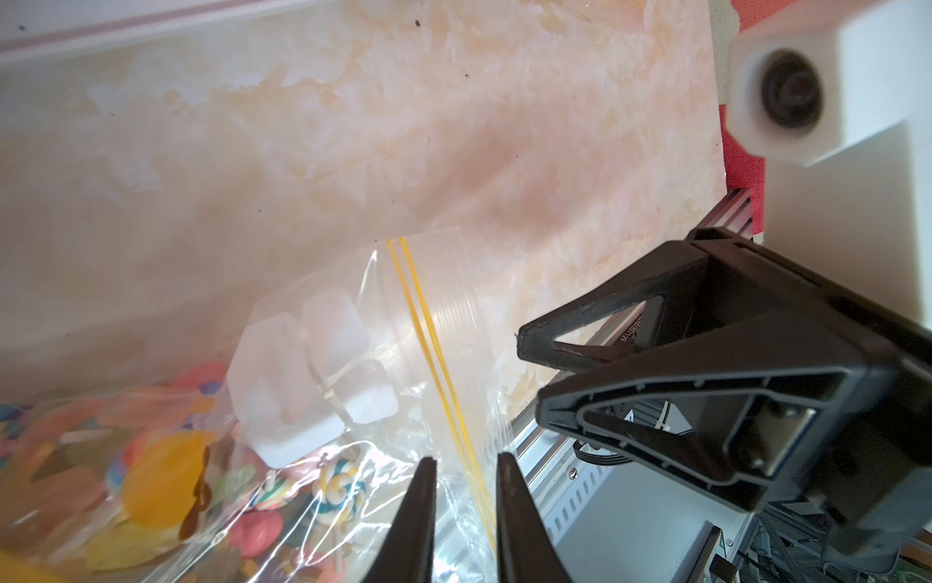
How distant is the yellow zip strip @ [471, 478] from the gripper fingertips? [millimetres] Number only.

23

